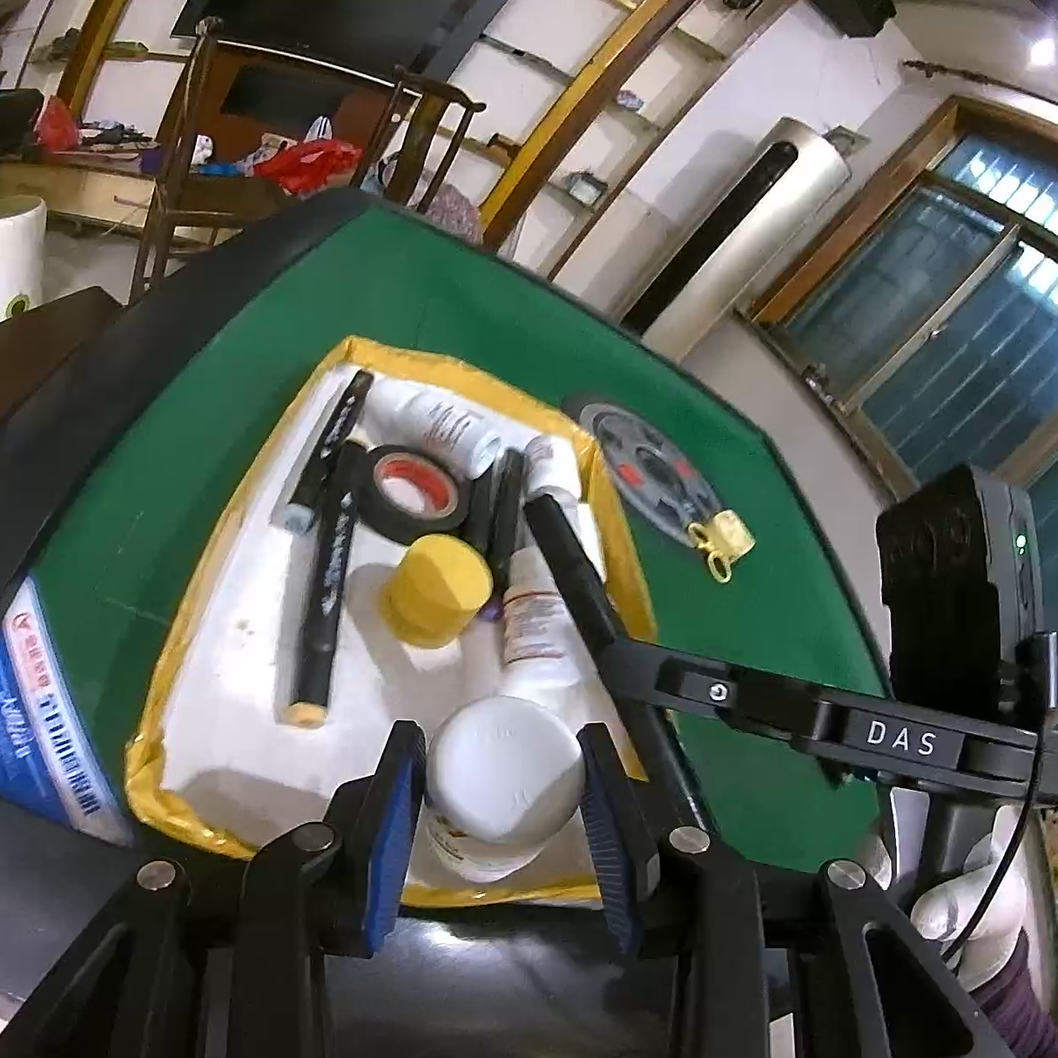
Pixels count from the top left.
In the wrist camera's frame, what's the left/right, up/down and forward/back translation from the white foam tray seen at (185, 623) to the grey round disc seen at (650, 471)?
Right: 24.3 centimetres / up: 12.8 centimetres / forward: 34.4 centimetres
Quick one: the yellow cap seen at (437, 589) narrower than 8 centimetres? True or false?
True
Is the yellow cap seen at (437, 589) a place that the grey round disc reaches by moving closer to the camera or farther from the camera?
Closer
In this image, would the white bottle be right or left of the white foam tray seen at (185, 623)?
Right
